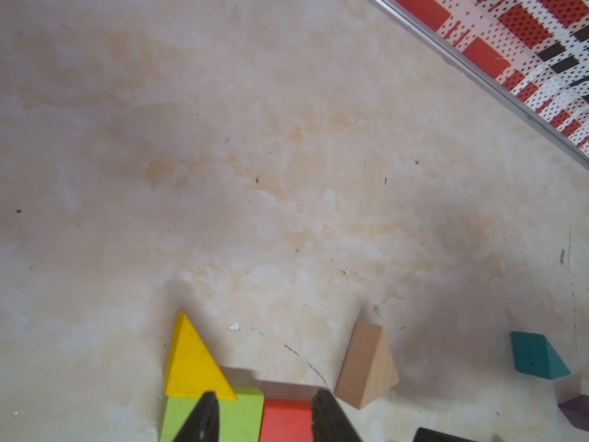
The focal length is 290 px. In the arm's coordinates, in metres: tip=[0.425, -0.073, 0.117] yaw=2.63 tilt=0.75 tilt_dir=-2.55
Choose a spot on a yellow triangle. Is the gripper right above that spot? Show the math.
Yellow triangle: pixel (193, 374)
Going straight down, the gripper lands at: (214, 365)
Offset right in the image ≈ -0.011 m
Offset up in the image ≈ -0.004 m
Image right, in the arm's axes = (cos(yaw), sin(yaw)) = (cos(2.63), sin(2.63)) = (-0.872, 0.490)
Image up, in the arm's axes = (-sin(yaw), cos(yaw)) = (-0.490, -0.872)
Move = offset right × image right + offset up × image up = -0.011 × (-0.872, 0.490) + (-0.004) × (-0.490, -0.872) = (0.012, -0.002) m
Goal = tip + move = (0.425, -0.073) + (0.012, -0.002) = (0.437, -0.075) m
Length of the move = √(0.012² + (-0.002)²) = 0.012 m
Lined up (within 0.02 m)? 0.012 < 0.02, so yes
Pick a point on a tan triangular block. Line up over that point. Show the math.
Tan triangular block: pixel (368, 376)
Going straight down, the gripper lands at: (214, 365)
Offset right in the image ≈ 0.115 m
Offset up in the image ≈ -0.017 m
Image right, in the arm's axes = (cos(yaw), sin(yaw)) = (cos(2.63), sin(2.63)) = (-0.872, 0.490)
Image up, in the arm's axes = (-sin(yaw), cos(yaw)) = (-0.490, -0.872)
Move = offset right × image right + offset up × image up = 0.115 × (-0.872, 0.490) + (-0.017) × (-0.490, -0.872) = (-0.092, 0.071) m
Goal = tip + move = (0.425, -0.073) + (-0.092, 0.071) = (0.333, -0.002) m
Length of the move = √((-0.092)² + 0.071²) = 0.116 m
Lined up to begin with (within 0.02 m)? 0.116 ≥ 0.02, so no
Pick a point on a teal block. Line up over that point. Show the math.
Teal block: pixel (537, 360)
Going straight down, the gripper lands at: (214, 365)
Offset right in the image ≈ 0.332 m
Offset up in the image ≈ -0.023 m
Image right, in the arm's axes = (cos(yaw), sin(yaw)) = (cos(2.63), sin(2.63)) = (-0.872, 0.490)
Image up, in the arm's axes = (-sin(yaw), cos(yaw)) = (-0.490, -0.872)
Move = offset right × image right + offset up × image up = 0.332 × (-0.872, 0.490) + (-0.023) × (-0.490, -0.872) = (-0.278, 0.183) m
Goal = tip + move = (0.425, -0.073) + (-0.278, 0.183) = (0.147, 0.110) m
Length of the move = √((-0.278)² + 0.183²) = 0.333 m
Lined up to begin with (within 0.02 m)? 0.333 ≥ 0.02, so no
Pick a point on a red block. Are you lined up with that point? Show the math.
Red block: pixel (286, 435)
Going straight down, the gripper lands at: (214, 365)
Offset right in the image ≈ 0.053 m
Offset up in the image ≈ -0.048 m
Image right, in the arm's axes = (cos(yaw), sin(yaw)) = (cos(2.63), sin(2.63)) = (-0.872, 0.490)
Image up, in the arm's axes = (-sin(yaw), cos(yaw)) = (-0.490, -0.872)
Move = offset right × image right + offset up × image up = 0.053 × (-0.872, 0.490) + (-0.048) × (-0.490, -0.872) = (-0.023, 0.068) m
Goal = tip + move = (0.425, -0.073) + (-0.023, 0.068) = (0.402, -0.005) m
Length of the move = √((-0.023)² + 0.068²) = 0.072 m
Lined up (within 0.02 m)? 0.072 ≥ 0.02, so no
